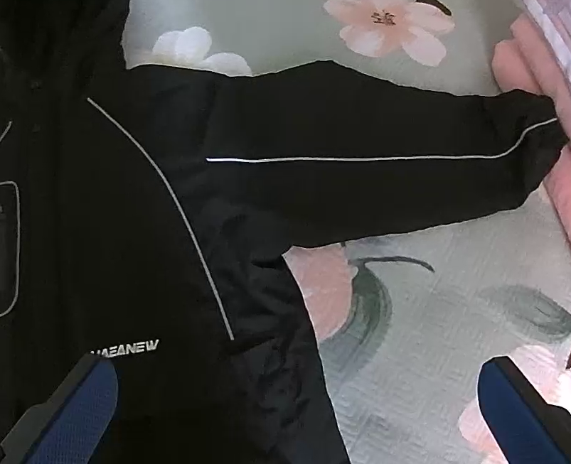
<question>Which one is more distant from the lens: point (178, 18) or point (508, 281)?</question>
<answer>point (178, 18)</answer>
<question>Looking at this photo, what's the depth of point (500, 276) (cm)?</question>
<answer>25.2 centimetres</answer>
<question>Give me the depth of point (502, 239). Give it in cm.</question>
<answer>26.2 centimetres</answer>
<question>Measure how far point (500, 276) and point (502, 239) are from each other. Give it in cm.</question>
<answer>2.6 centimetres</answer>
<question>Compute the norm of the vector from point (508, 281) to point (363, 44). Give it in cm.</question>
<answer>20.9 centimetres</answer>
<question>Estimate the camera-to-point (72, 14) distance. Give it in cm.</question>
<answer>29.1 centimetres</answer>
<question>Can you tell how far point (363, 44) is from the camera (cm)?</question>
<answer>32.1 centimetres</answer>
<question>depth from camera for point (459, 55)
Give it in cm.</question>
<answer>32.9 centimetres</answer>
